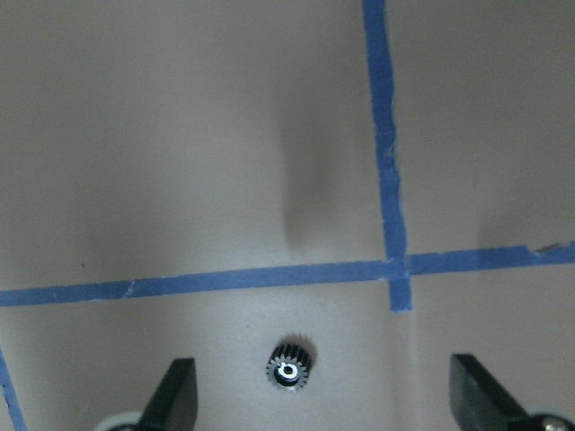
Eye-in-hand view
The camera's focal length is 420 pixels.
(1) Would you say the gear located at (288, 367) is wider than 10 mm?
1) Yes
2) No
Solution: 1
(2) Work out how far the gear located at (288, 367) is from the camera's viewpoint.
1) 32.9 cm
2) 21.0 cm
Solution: 2
